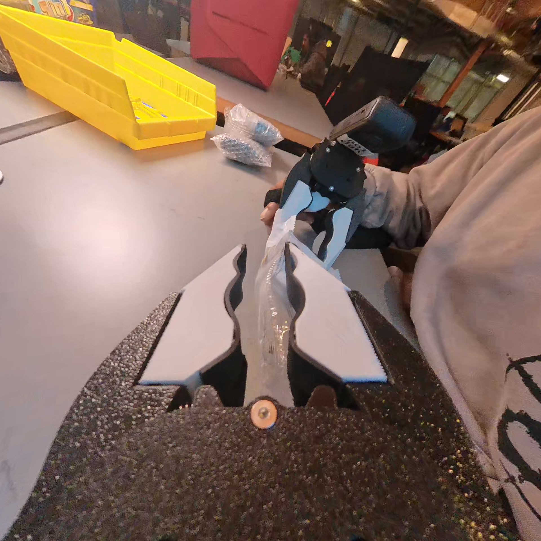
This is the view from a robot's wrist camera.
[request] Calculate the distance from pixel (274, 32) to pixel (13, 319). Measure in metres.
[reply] 1.040 metres
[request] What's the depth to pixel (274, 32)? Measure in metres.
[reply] 0.758 metres
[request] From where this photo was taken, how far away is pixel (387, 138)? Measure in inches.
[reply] 7.7 inches
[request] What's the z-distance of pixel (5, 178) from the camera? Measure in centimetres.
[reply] 26.0 centimetres
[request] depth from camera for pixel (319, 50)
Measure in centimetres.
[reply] 279.8 centimetres
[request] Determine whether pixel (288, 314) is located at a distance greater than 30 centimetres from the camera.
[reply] no
